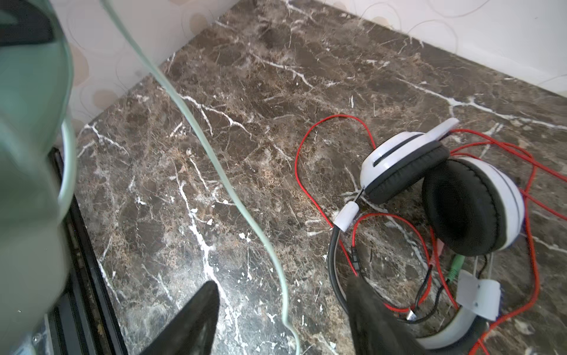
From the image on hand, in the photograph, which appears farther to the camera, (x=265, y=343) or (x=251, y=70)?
(x=251, y=70)

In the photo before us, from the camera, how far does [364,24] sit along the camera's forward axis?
440 mm

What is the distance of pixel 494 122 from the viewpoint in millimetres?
304

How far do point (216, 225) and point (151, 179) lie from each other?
0.582 ft

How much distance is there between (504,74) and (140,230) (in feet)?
2.205

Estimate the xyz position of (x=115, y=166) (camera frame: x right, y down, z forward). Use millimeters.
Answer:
(-360, -17, 426)

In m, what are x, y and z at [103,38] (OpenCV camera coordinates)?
(-0.437, -0.310, 0.482)

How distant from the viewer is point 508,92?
0.318m

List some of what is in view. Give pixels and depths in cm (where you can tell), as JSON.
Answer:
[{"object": "pale green cable", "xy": [215, 160]}, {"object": "red cable", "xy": [296, 172]}, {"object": "white-and-black headphones", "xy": [405, 160], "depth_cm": 21.1}]

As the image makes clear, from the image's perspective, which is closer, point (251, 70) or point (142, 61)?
point (251, 70)

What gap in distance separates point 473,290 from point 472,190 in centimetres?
9.7

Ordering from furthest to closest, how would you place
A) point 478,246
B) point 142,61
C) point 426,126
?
point 142,61
point 426,126
point 478,246

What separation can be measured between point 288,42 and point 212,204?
0.384 meters

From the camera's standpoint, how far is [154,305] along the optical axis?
0.987ft

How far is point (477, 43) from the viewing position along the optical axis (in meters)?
0.340

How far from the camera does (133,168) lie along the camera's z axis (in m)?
0.414

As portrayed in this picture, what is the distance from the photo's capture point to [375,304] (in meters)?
0.072

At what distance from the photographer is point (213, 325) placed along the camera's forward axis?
0.291 ft
